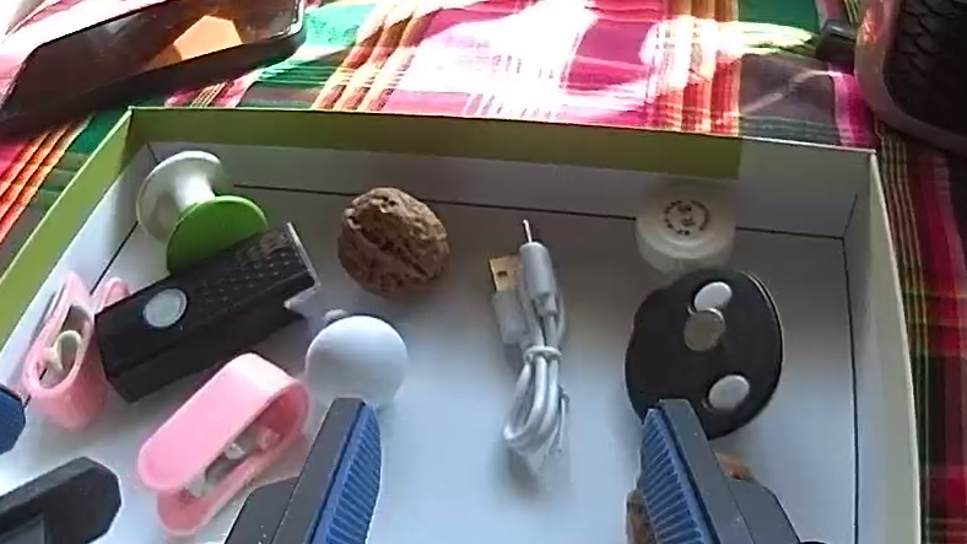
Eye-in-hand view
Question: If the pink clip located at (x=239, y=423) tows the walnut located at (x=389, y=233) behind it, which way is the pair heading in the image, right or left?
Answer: left

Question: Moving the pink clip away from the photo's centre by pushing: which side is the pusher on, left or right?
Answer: right

